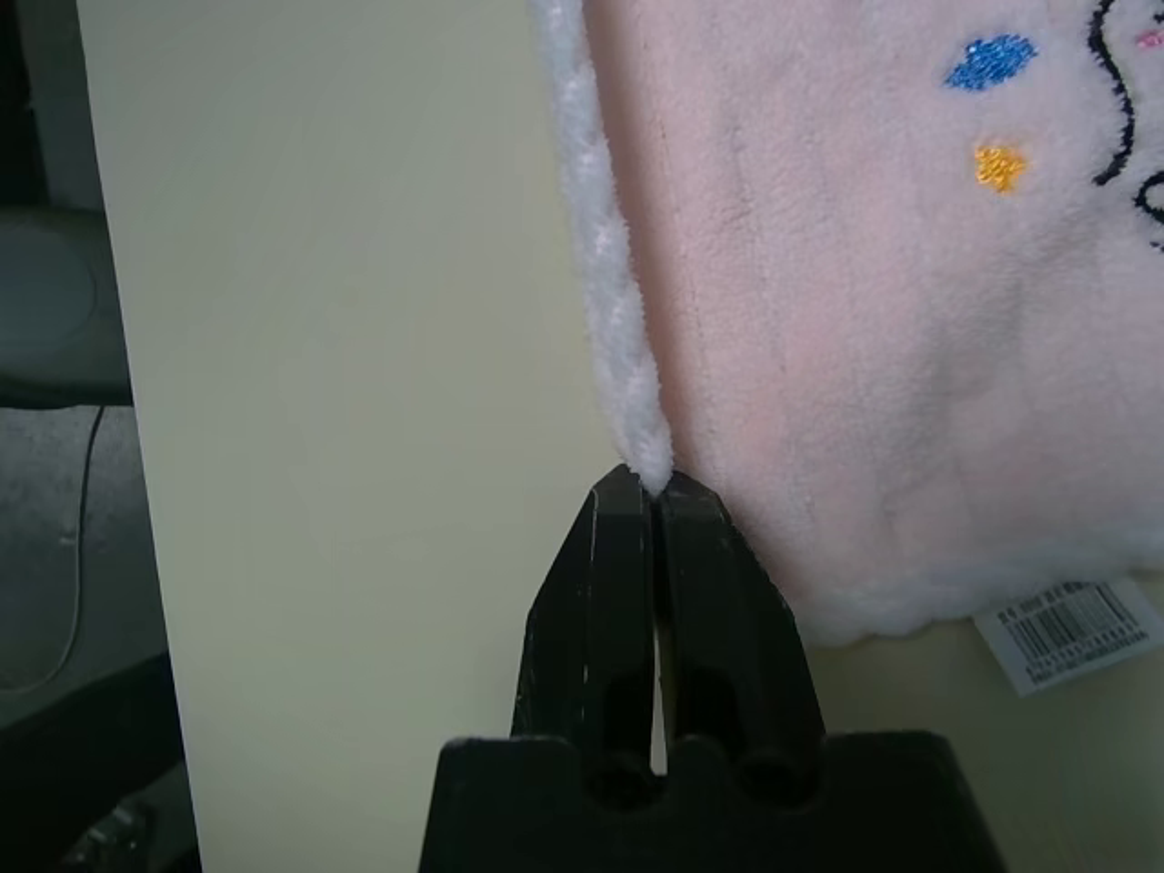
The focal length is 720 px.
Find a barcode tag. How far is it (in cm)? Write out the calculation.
Location: (1068, 632)
Edge pixels: (1056, 586), (1087, 671)
Size in the image = √((1087 - 1056)² + (671 - 586)²) = 90 px
Physical size ≈ 1.5 cm
Depth = focal length × physical size / size in the image = 720 × 1.5 / 90 = 12.0 cm
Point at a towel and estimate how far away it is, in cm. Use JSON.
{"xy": [875, 291], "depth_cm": 11.9}
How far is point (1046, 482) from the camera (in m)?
0.115
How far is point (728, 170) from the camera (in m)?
0.124
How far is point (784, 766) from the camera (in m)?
0.066
